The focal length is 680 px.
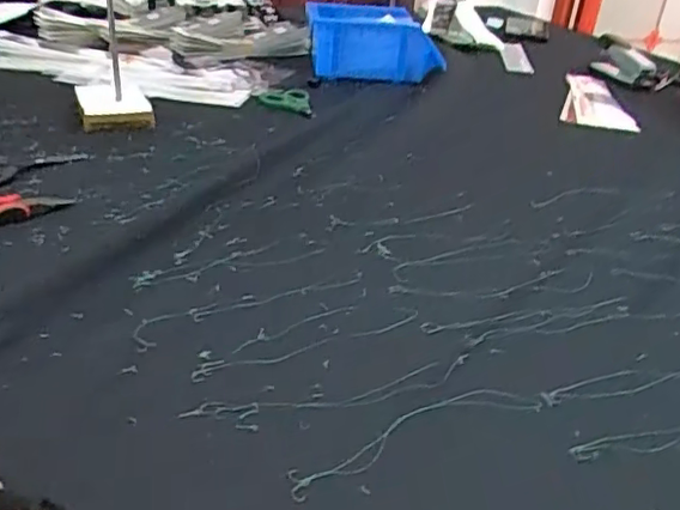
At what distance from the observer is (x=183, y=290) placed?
443 mm

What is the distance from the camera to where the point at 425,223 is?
1.838 feet

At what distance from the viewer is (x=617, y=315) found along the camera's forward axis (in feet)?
1.53

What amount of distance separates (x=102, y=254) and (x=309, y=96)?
41.7cm

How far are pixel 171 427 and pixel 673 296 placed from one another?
36.2 centimetres

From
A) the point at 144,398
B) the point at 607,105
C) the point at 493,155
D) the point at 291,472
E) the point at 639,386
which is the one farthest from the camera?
the point at 607,105

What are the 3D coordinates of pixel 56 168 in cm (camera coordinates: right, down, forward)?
(-24.7, -7.6, 58.6)

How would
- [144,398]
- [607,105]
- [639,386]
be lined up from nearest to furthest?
1. [144,398]
2. [639,386]
3. [607,105]

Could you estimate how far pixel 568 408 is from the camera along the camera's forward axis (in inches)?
14.86

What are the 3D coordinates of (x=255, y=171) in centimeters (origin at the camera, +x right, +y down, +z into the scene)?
(-7.3, -7.2, 58.7)

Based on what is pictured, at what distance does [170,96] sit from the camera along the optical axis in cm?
81.9

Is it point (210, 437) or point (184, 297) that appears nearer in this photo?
point (210, 437)

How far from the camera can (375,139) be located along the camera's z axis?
2.324ft

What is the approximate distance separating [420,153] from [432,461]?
416mm

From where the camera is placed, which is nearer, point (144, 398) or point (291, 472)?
point (291, 472)

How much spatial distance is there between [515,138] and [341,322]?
0.41 meters

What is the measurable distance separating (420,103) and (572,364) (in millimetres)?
492

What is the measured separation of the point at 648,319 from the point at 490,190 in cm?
20.0

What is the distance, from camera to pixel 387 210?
1.882 ft

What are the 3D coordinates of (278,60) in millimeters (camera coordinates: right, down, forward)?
(-87, -275, 959)

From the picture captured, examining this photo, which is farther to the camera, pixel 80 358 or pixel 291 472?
pixel 80 358

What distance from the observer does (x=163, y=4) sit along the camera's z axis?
98.1 cm

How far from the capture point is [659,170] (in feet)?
2.29
